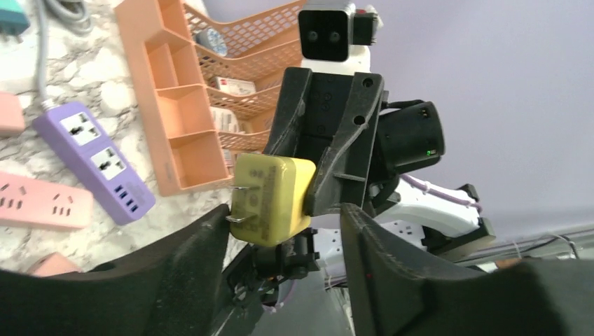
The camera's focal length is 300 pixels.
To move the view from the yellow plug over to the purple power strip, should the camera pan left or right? Left.
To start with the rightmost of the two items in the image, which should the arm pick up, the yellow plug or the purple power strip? The yellow plug.
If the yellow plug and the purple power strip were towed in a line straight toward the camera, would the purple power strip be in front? No.
